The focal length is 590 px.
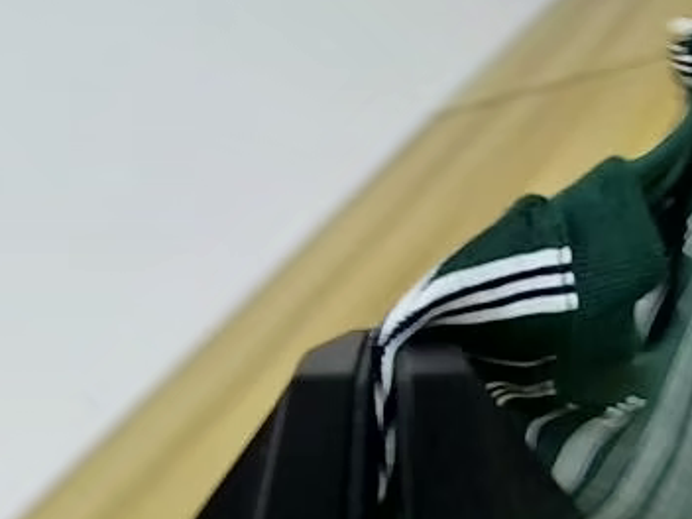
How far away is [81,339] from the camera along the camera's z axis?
66.1 cm

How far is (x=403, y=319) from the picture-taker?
3.53 inches

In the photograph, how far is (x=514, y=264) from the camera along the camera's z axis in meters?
0.10

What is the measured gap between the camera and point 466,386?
0.07 metres

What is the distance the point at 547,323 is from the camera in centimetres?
10.3
